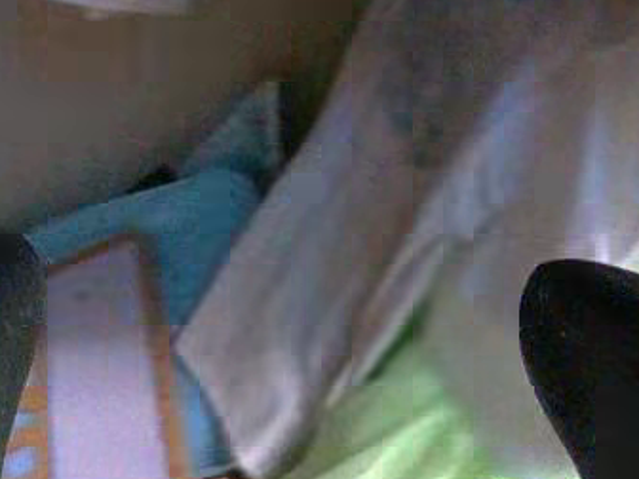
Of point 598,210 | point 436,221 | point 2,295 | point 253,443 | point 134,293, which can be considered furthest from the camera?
point 134,293

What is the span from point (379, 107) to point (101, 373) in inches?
11.00

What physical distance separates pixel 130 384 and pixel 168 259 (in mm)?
108

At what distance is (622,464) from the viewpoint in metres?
0.086

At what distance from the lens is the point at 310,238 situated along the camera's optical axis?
499 millimetres

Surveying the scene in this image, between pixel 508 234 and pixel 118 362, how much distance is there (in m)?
0.327

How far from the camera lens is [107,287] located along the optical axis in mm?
599

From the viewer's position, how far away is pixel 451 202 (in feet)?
1.226

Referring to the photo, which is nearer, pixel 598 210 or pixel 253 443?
pixel 598 210

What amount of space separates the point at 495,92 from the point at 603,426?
0.273m

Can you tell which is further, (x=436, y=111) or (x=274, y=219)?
(x=274, y=219)

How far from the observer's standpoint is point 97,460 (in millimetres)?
513

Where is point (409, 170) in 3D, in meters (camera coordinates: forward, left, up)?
(0.413, -0.047, 0.036)

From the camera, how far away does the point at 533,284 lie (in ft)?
0.350

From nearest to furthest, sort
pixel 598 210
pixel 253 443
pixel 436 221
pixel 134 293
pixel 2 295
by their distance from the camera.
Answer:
pixel 2 295, pixel 598 210, pixel 436 221, pixel 253 443, pixel 134 293

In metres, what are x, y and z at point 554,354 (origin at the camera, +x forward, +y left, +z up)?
(0.100, -0.029, -0.014)

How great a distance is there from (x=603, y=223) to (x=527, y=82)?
0.066 meters

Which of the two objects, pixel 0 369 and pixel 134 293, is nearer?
pixel 0 369

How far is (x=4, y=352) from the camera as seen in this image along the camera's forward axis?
0.083 meters

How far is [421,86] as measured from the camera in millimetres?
417

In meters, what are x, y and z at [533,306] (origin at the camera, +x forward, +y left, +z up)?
(0.107, -0.028, -0.009)

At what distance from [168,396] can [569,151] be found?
334 millimetres

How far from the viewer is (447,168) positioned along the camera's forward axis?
0.375 meters
